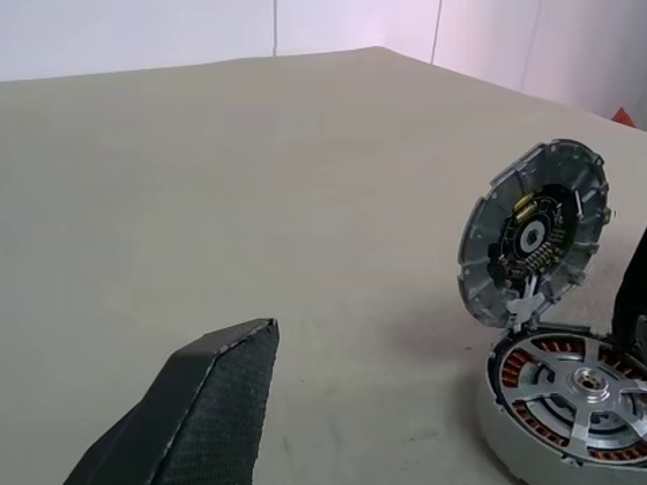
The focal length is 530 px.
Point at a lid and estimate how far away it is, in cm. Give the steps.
Location: (531, 234)
Opposite edges: (495, 326), (571, 140)
Size in the image = sqrt((571 - 495)^2 + (326 - 140)^2) = 201 px
True size ≈ 8.9 cm
Depth = focal length * true size / size in the image = 530 * 8.9 / 201 = 23.5 cm
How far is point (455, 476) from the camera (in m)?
0.23
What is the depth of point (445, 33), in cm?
104.8
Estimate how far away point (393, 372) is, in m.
0.28
